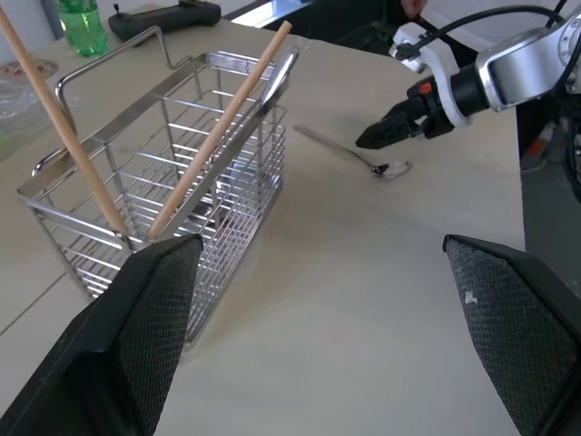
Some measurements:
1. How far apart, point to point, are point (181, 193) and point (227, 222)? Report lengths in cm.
10.3
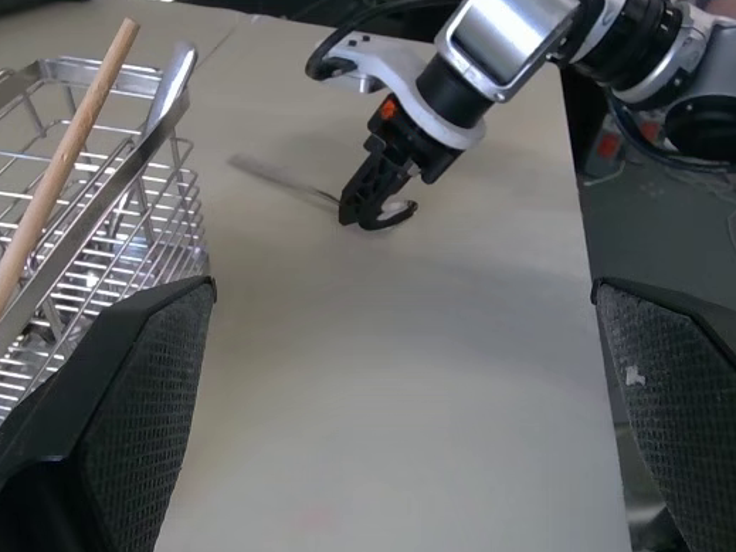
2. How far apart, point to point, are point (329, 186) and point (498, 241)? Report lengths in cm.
13.7
